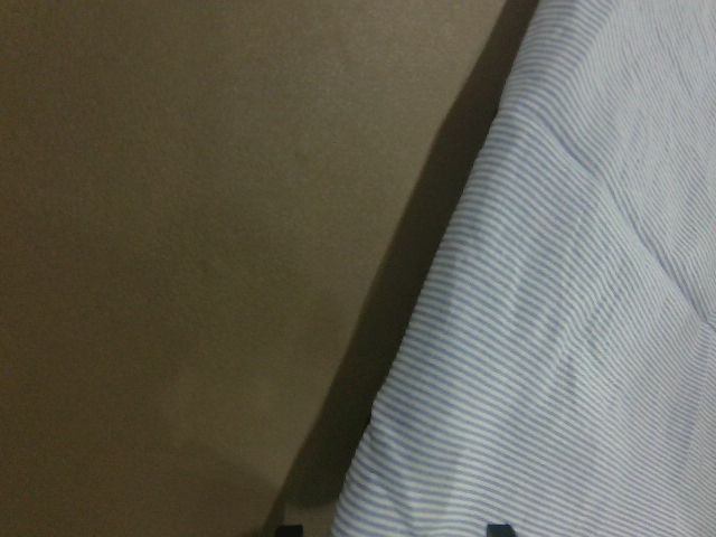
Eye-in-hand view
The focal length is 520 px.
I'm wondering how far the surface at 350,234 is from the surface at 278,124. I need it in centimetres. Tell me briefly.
The surface at 350,234 lies at a distance from the surface at 278,124 of about 3.7 centimetres.
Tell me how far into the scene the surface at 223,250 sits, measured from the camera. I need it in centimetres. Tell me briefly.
The camera is separated from the surface at 223,250 by 13.0 centimetres.
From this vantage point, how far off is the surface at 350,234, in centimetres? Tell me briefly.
The surface at 350,234 sits 15.1 centimetres from the camera.
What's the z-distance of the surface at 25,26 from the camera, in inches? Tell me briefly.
The estimated depth of the surface at 25,26 from the camera is 4.0 inches.
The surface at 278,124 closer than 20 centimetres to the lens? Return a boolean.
true
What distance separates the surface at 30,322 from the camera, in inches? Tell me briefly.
The camera is separated from the surface at 30,322 by 4.3 inches.
